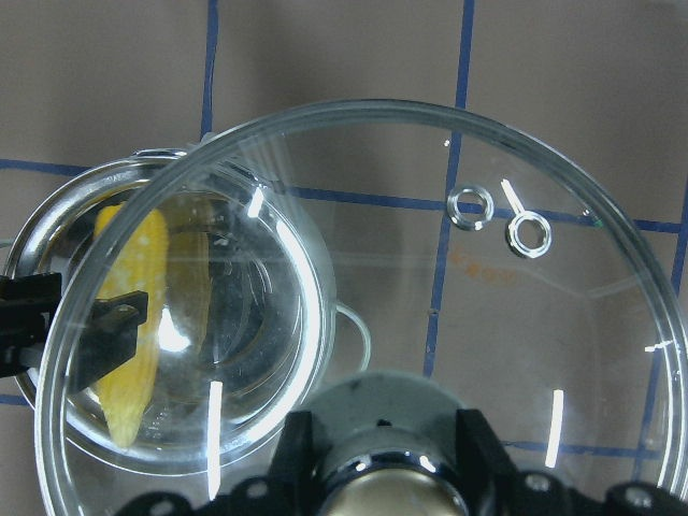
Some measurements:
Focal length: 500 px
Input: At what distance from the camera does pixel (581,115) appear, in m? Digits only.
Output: 0.483
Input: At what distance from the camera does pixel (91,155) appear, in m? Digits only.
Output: 0.488
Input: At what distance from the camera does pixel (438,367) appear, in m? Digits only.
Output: 0.511
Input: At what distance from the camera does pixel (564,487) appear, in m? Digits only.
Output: 0.109
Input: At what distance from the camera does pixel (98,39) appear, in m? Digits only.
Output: 0.474
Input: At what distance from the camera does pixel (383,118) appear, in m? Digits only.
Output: 0.179
